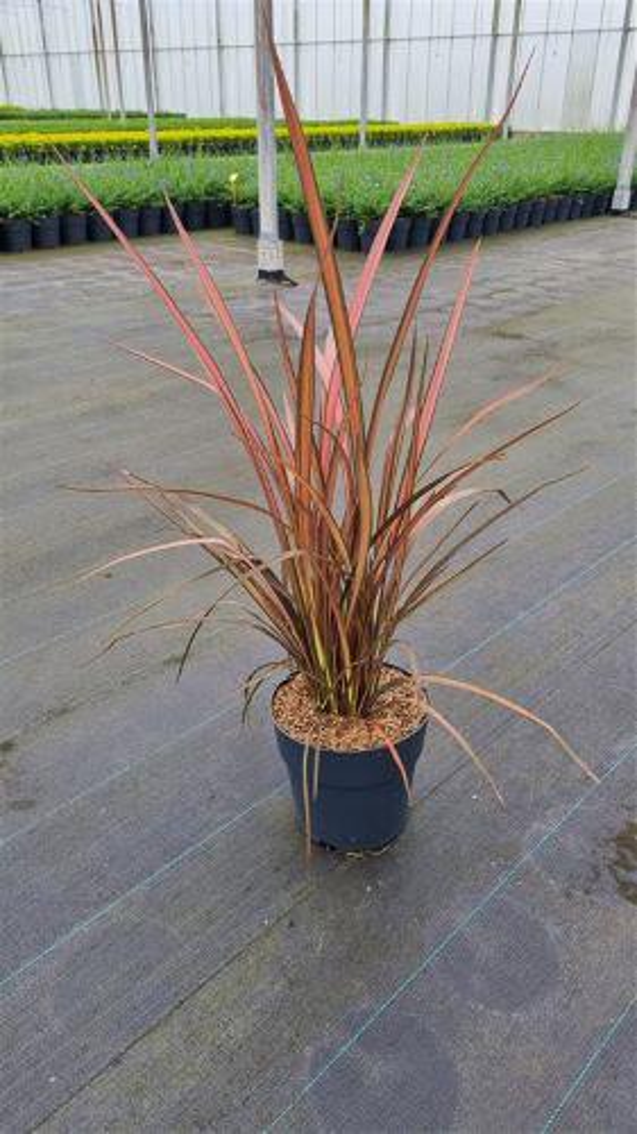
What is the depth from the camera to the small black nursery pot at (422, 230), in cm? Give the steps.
Edge pixels: (422, 213), (420, 249)
True size across the line of sight: about 28.5 cm
Size in pixels = sqrt((422 - 420)^2 + (249 - 213)^2) = 36 px
Focal length: about 890 px
Depth = focal length * true size / size in pixels = 890 * 28.5 / 36 = 704.6 cm
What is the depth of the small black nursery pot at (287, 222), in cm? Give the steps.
Edge pixels: (282, 204), (286, 241)
True size across the line of sight: about 30.9 cm
Size in pixels = sqrt((286 - 282)^2 + (241 - 204)^2) = 37 px
Depth = focal length * true size / size in pixels = 890 * 30.9 / 37 = 743.3 cm
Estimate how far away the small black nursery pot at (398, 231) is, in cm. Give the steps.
Edge pixels: (404, 215), (396, 252)
True size across the line of sight: about 28.9 cm
Size in pixels = sqrt((404 - 396)^2 + (252 - 215)^2) = 38 px
Depth = focal length * true size / size in pixels = 890 * 28.9 / 38 = 676.9 cm
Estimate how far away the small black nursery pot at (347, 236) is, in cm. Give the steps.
Edge pixels: (347, 217), (347, 251)
True size across the line of sight: about 26.1 cm
Size in pixels = 251 - 217 = 34 px
Depth = focal length * true size / size in pixels = 890 * 26.1 / 34 = 683.2 cm
